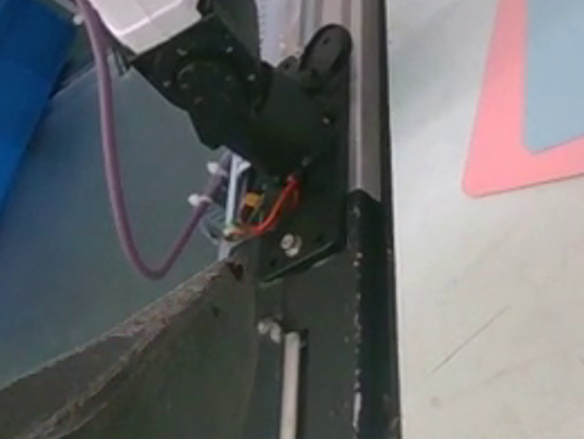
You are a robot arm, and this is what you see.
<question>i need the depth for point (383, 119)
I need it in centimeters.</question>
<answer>66.2 cm.</answer>
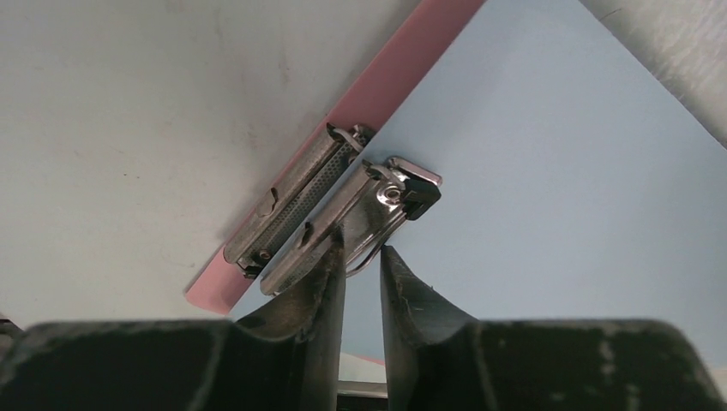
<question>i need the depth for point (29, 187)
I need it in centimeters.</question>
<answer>15.0 cm.</answer>
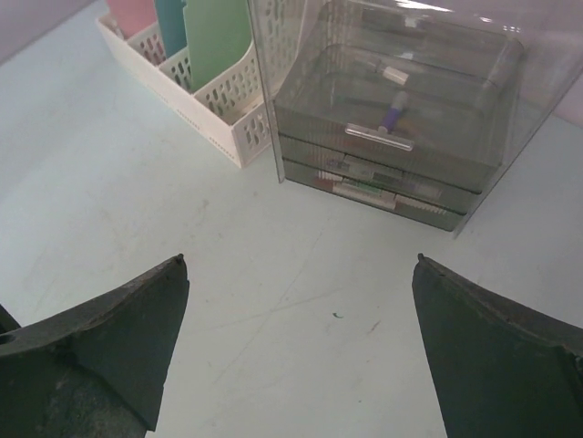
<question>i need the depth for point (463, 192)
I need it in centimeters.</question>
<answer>42.8 cm.</answer>
